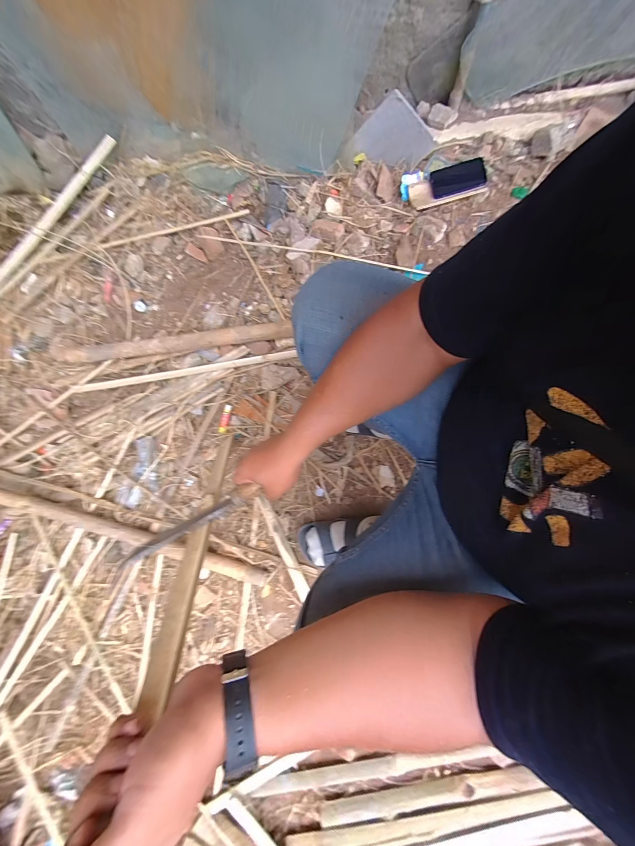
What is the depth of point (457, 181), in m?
0.845
